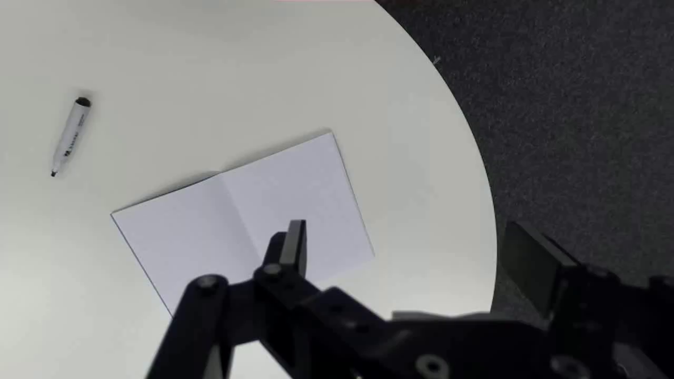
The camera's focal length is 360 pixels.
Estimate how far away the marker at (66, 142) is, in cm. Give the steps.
Actual size ≈ 12.2 cm
Endpoints: (53, 176), (85, 96)
Size in the image = √((85 - 53)² + (176 - 96)²) = 86 px
Depth = focal length · actual size / size in the image = 360 · 12.2 / 86 = 51.1 cm
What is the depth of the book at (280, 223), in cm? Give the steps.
Actual size ≈ 35.0 cm
Endpoints: (146, 273), (354, 196)
Size in the image = √((354 - 146)² + (273 - 196)²) = 222 px
Depth = focal length · actual size / size in the image = 360 · 35.0 / 222 = 56.8 cm
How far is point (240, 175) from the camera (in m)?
0.537
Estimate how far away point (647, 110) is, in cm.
138.6
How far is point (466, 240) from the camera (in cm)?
62.4
